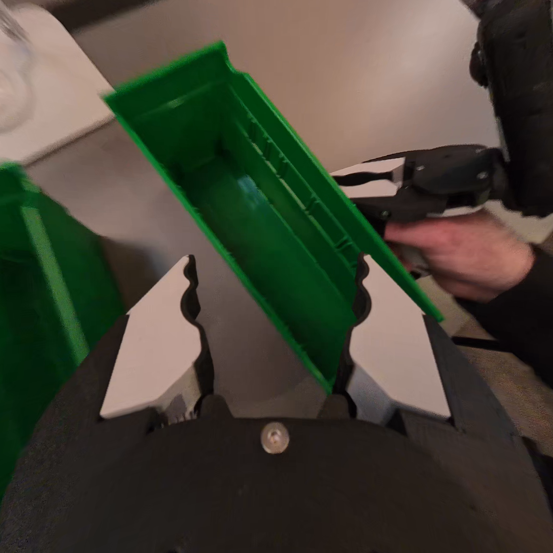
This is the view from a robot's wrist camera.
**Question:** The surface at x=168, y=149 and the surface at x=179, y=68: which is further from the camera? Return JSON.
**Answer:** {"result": "surface at x=168, y=149"}

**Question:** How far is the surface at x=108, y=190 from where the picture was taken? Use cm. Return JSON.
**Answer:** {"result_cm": 25.9}

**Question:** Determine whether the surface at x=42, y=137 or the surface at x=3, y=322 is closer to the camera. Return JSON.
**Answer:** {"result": "surface at x=3, y=322"}

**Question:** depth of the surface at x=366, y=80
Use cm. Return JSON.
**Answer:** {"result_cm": 32.9}

